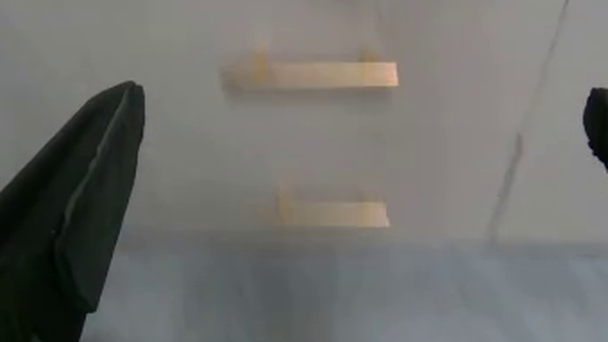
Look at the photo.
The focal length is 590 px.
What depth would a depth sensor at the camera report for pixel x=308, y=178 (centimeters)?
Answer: 62.4 cm
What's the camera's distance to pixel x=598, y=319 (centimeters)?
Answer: 75.8 cm
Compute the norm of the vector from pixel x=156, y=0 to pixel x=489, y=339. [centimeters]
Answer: 57.6 cm
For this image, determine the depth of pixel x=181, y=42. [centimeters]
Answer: 47.2 cm
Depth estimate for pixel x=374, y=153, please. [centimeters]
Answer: 58.5 cm
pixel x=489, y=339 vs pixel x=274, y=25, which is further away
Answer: pixel x=489, y=339
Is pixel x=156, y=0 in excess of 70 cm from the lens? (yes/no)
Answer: no
